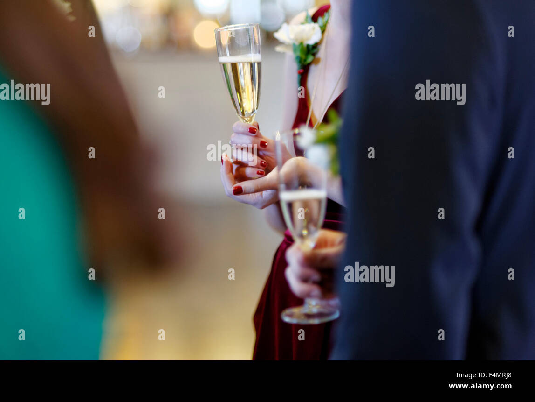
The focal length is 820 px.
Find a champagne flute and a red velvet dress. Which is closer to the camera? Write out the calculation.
Champagne flute: at (305, 212), depth ≈ 85.4 cm
Red velvet dress: at (277, 284), depth ≈ 115.1 cm
Depths: 85.4 < 115.1
Closer: champagne flute
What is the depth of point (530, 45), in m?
0.811
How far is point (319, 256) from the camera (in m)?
0.871
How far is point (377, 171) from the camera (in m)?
0.787
